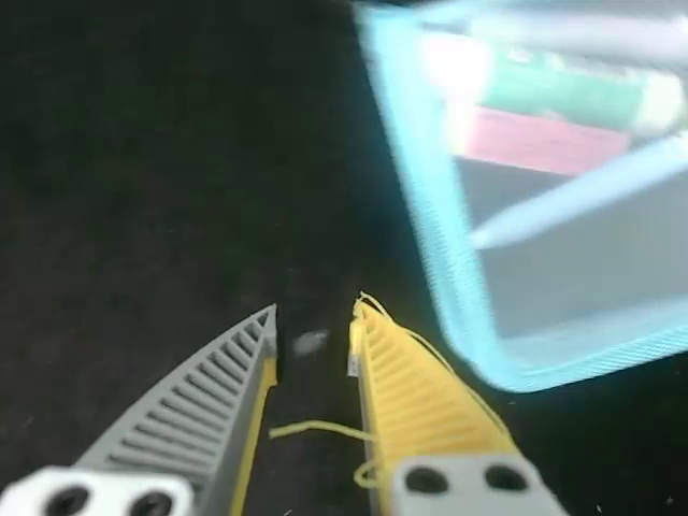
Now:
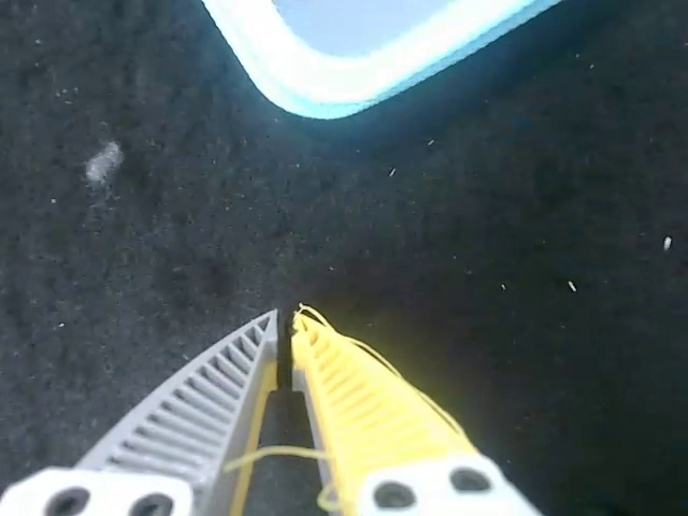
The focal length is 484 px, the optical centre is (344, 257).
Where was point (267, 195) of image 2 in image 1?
hidden
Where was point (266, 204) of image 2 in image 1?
hidden
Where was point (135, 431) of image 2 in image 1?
on the gripper
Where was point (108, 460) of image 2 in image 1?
on the gripper
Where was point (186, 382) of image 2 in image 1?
on the gripper
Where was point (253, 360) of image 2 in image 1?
on the gripper
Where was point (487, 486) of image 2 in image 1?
on the gripper
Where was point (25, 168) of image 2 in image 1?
hidden
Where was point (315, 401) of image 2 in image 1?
on the gripper
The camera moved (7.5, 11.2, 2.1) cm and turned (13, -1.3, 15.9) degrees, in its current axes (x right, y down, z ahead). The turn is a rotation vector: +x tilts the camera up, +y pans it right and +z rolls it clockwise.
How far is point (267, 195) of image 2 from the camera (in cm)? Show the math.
Same point in image 1: hidden, so can't triangulate
Depth by eye ≈ 13.9 cm
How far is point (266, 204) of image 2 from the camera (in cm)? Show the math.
Same point in image 1: hidden, so can't triangulate
Depth by eye ≈ 13.9 cm
